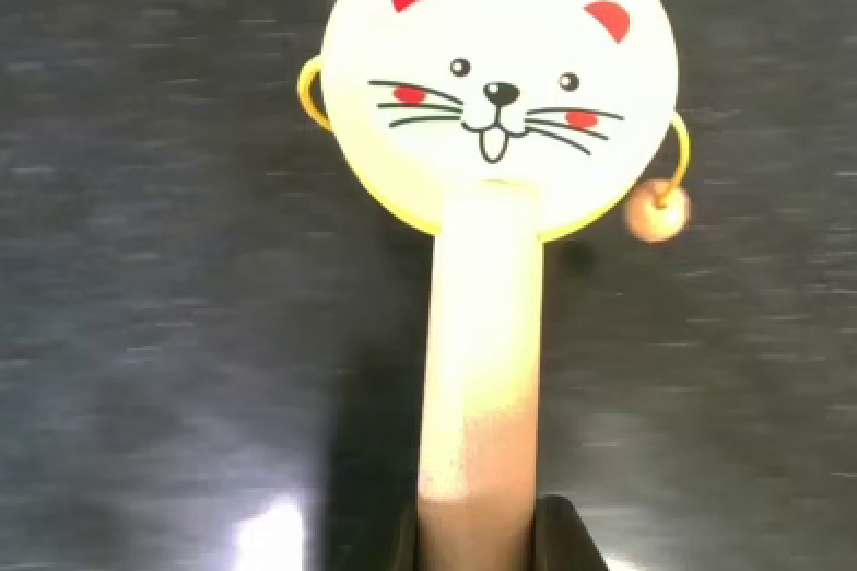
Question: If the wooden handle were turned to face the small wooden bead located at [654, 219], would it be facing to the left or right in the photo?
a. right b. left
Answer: a.

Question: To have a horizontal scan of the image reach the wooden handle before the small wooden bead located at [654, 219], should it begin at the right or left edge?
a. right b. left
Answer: b.

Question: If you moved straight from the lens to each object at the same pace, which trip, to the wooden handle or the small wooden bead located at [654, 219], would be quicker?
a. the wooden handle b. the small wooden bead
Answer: a.

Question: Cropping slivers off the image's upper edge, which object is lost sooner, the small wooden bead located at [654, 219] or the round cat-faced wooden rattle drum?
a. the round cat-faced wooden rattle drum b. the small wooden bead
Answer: a.

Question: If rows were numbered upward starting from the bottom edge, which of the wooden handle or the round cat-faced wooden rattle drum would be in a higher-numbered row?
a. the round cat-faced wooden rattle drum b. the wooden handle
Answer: a.

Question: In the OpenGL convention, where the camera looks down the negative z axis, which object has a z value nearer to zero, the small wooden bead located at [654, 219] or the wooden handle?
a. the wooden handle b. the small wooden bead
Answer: a.

